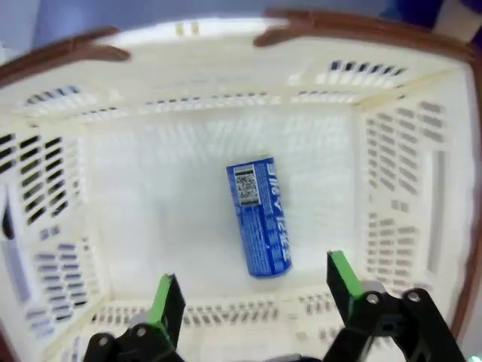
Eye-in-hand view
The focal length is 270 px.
(1) Suppose a toy car drives from the basket at x=124, y=126 straight to the photo's right side. Does it have to cross the middle of the photo?
Solution: Yes
(2) After a quarter turn to the right, which edge would the basket at x=124, y=126 be closer to, the bottom or top?
Solution: Top
